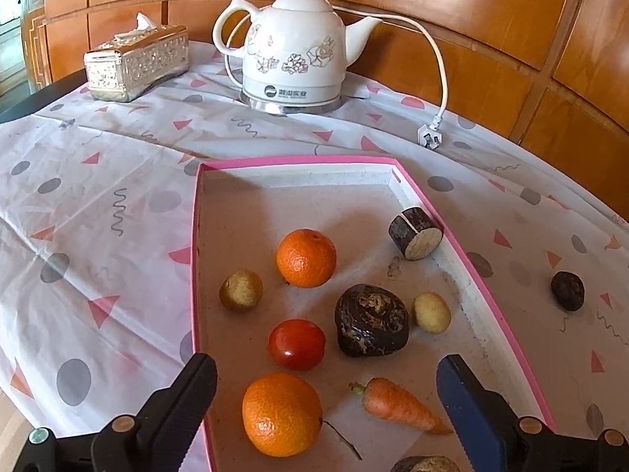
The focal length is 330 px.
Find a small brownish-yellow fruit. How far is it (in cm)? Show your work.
Position in the image: (242, 291)
Edges: (226, 307), (258, 275)
Span in pixels = sqrt((258 - 226)^2 + (307 - 275)^2) = 45 px
Physical span ≈ 2.7 cm
Depth = focal length * physical span / span in pixels = 330 * 2.7 / 45 = 19.8 cm
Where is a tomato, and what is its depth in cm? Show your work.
Position in the image: (297, 342)
Edges: (268, 340), (324, 347)
Span in pixels = sqrt((324 - 268)^2 + (347 - 340)^2) = 56 px
Physical span ≈ 3.0 cm
Depth = focal length * physical span / span in pixels = 330 * 3.0 / 56 = 17.7 cm
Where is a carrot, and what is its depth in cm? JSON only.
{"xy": [388, 401], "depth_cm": 15.5}
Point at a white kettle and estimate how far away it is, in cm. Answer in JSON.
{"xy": [297, 53], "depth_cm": 33.4}
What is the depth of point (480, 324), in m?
0.209
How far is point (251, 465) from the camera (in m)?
0.139
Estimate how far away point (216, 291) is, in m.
0.202
